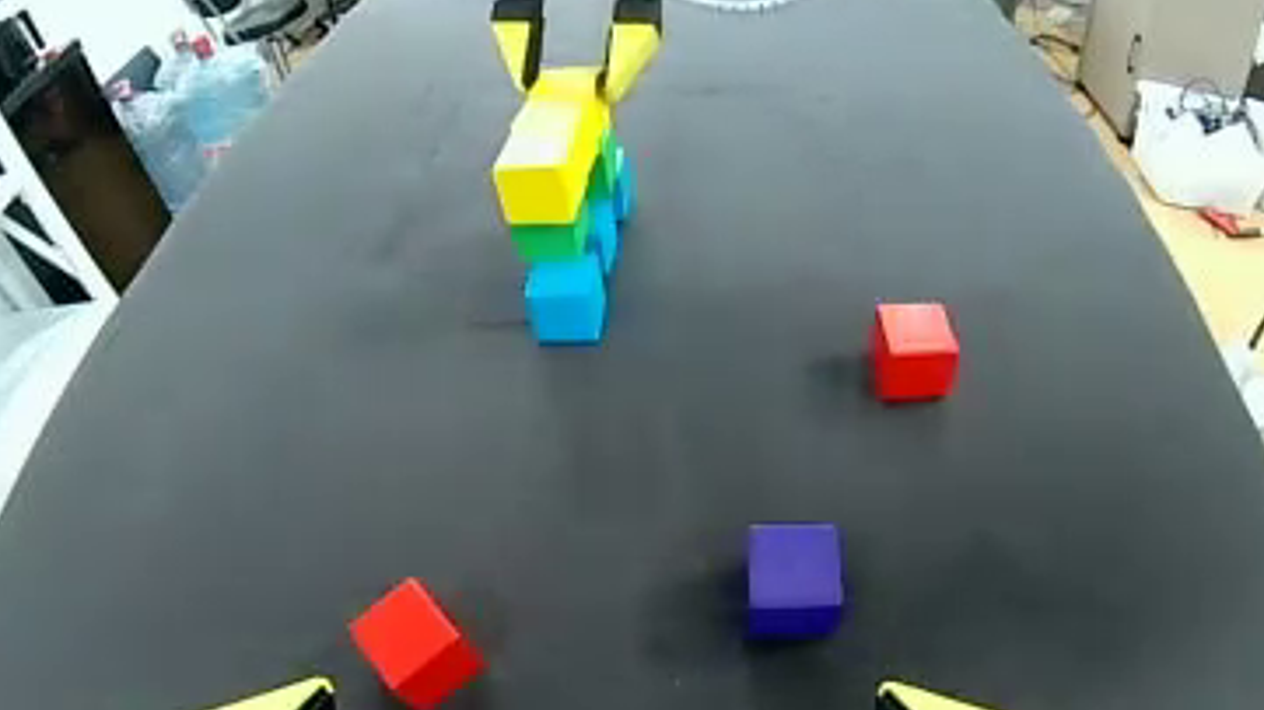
Question: In a top-to-bottom list of what's in the photo, would the blue cube located at <561, 288> be placed after the yellow cube located at <540, 173>?
Answer: yes

Question: If the image is turned a quarter turn clockwise, does the blue cube located at <561, 288> end up lower or higher than the purple cube located at <796, 585>?
Answer: higher

Question: If the yellow cube located at <540, 173> tows the purple cube located at <796, 585> behind it, which way is the pair heading in the image, right or left?
Answer: left

Question: If the red cube located at <407, 634> were slid straight up to the top edge of the photo, would it still be in the left half?
Answer: yes

Question: If each half of the frame held a separate inventory, which half's inventory, left or right, would contain the red cube located at <407, 634>?
Answer: left

